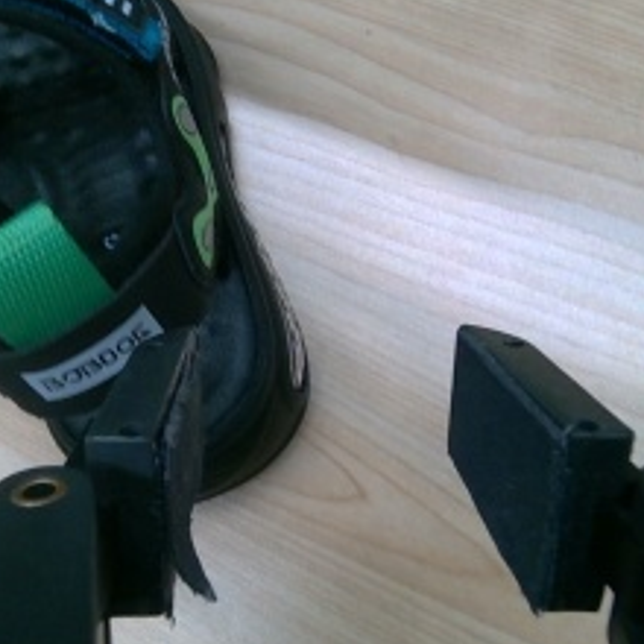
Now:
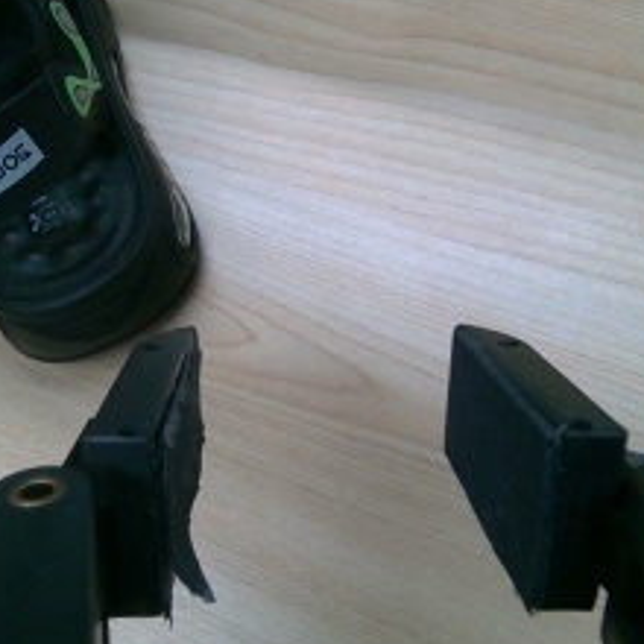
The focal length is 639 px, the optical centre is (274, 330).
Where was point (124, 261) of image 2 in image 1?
[232, 417]
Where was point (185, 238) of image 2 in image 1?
[298, 379]
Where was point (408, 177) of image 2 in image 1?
[559, 315]
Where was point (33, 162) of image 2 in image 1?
[152, 341]
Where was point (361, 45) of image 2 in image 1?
[511, 140]
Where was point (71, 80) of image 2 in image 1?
[199, 220]
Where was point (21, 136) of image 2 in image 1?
[142, 313]
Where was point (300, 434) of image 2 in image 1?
[411, 622]
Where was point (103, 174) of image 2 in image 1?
[212, 301]
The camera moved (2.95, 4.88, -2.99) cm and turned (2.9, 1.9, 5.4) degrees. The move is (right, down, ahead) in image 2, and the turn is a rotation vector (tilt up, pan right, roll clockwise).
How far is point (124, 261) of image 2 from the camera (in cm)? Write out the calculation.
In image 1: (232, 417)
Lens distortion: small
Corrected for the turn = (232, 417) rotated by (-2.9, -1.9, -5.4) degrees = (220, 455)
Parallax in y = 455 - 261 = 194 px
Pixels from centre = 455 - 330 = 125 px
Depth = (focal length · move down - pixels from centre · move ahead) / parallax = (639 · 4.88 - 125 · (-2.99)) / 194 = (3118.32 - (-373.75)) / 194 = 3492.07 / 194 = 18.0 cm
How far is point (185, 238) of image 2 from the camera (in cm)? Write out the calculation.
In image 1: (298, 379)
Lens distortion: small
Corrected for the turn = (298, 379) rotated by (-2.9, -1.9, -5.4) degrees = (283, 410)
Parallax in y = 410 - 238 = 172 px
Pixels from centre = 410 - 330 = 80 px
Depth = (focal length · move down - pixels from centre · move ahead) / parallax = (639 · 4.88 - 80 · (-2.99)) / 172 = (3118.32 - (-239.2)) / 172 = 3357.52 / 172 = 19.5 cm
